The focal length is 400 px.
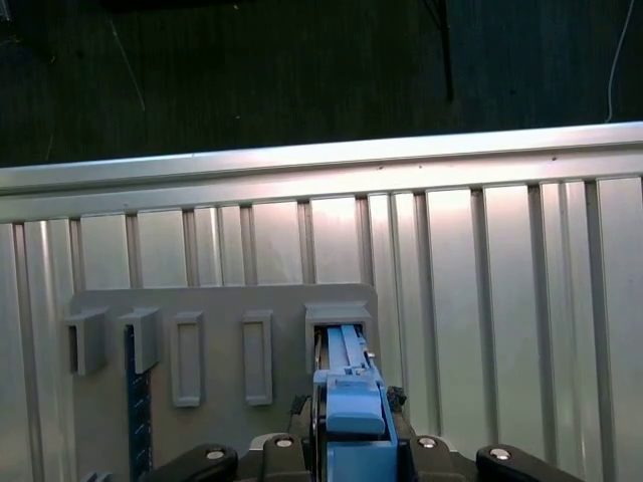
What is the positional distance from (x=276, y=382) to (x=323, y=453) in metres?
0.150

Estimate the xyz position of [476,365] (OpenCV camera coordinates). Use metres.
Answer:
(0.108, 0.083, 0.274)

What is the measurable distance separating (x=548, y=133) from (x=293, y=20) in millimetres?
1010

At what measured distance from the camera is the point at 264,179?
0.892 ft

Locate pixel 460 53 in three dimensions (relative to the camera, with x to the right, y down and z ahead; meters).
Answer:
(0.384, -0.531, 1.090)

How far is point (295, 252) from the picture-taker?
0.894 ft

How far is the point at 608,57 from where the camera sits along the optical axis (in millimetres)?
1099

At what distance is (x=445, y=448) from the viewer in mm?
106

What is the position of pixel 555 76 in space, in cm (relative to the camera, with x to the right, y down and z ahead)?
(65.0, -47.1, 109.5)

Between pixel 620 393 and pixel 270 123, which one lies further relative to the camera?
pixel 270 123

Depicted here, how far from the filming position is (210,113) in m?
1.090

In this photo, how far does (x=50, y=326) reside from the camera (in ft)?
0.890

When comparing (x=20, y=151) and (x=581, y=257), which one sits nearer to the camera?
(x=581, y=257)

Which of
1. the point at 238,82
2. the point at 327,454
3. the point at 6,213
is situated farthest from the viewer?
the point at 238,82

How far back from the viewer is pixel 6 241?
0.271m

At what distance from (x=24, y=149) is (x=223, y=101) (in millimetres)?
570

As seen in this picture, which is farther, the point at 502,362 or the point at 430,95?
the point at 430,95

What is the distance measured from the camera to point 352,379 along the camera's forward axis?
0.137 m

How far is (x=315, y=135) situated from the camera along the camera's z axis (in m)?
1.091

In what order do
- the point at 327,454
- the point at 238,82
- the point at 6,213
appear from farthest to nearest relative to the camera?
1. the point at 238,82
2. the point at 6,213
3. the point at 327,454

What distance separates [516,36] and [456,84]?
0.218 m

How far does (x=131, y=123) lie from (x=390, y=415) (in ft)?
3.865

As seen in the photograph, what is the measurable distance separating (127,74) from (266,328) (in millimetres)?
1106
